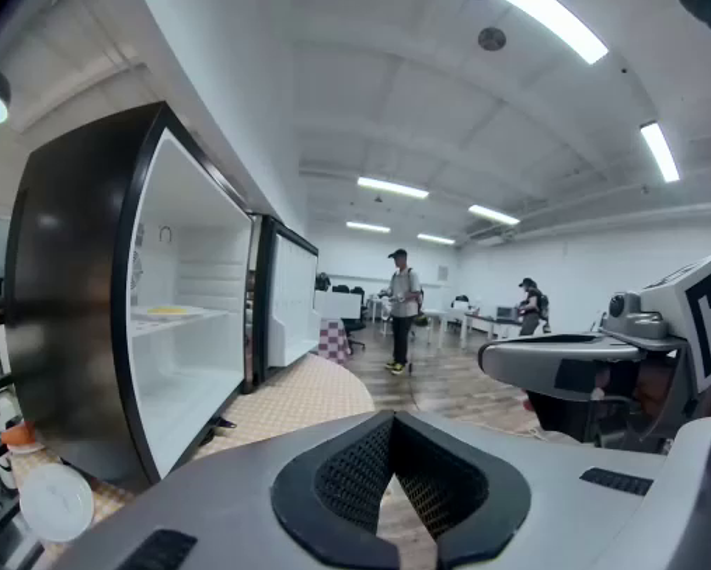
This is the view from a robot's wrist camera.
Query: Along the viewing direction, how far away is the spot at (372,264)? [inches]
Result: Roughly 234.1 in.
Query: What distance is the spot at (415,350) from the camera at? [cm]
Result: 357.8 cm from the camera.
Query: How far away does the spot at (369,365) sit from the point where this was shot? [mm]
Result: The depth is 2752 mm.
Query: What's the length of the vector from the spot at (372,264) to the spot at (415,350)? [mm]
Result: Somewhere around 3005 mm.
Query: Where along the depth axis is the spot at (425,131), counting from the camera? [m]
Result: That's 2.742 m.
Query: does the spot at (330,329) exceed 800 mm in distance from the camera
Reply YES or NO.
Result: YES
